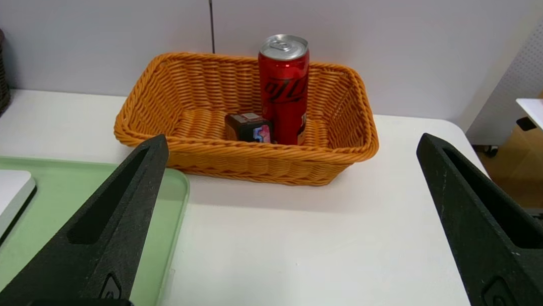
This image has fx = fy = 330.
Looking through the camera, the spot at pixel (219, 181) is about 422 millimetres away.
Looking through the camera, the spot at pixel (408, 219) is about 398 millimetres away.
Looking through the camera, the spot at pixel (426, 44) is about 466 millimetres away.
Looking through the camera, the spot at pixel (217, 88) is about 496 millimetres away.
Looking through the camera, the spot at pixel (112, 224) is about 84 millimetres away.
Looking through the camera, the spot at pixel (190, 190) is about 407 millimetres away.
